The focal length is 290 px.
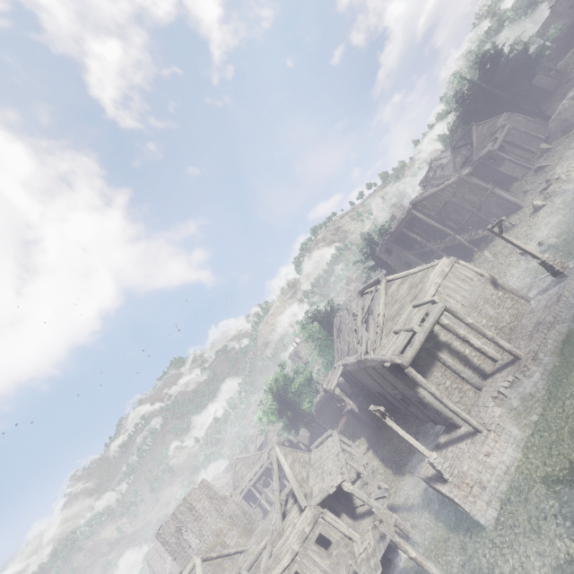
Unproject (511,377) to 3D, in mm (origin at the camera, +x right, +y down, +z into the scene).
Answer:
(11981, 4807, 15305)

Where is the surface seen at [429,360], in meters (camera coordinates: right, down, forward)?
(8.81, 4.58, 17.78)

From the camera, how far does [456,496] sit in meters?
12.9

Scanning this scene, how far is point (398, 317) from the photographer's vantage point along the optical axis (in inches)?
747

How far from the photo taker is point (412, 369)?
51.1 feet

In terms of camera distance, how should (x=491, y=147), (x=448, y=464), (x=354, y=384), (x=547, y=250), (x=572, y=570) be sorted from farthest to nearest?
(x=491, y=147) → (x=354, y=384) → (x=547, y=250) → (x=448, y=464) → (x=572, y=570)

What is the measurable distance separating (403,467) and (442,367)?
8.47 meters

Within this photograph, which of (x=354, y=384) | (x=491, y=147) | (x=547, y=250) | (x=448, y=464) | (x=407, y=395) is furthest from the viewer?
(x=491, y=147)

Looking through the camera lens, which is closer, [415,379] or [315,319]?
[415,379]

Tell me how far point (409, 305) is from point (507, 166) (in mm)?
30073

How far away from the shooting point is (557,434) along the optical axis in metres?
12.3

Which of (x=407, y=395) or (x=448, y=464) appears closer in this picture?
(x=448, y=464)

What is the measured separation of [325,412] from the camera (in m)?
45.3

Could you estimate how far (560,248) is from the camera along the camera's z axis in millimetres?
20844

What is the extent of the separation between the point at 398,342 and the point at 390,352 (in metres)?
0.80

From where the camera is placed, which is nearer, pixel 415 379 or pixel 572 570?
pixel 572 570

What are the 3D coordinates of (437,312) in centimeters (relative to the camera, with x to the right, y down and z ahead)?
(873, 148, 1667)

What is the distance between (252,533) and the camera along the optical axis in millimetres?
31812

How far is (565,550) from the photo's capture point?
951cm

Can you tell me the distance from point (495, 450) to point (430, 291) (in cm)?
942

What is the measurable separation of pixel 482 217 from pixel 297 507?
106 ft

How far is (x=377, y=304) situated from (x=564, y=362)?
9616 mm

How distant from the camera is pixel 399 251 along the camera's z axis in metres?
35.3
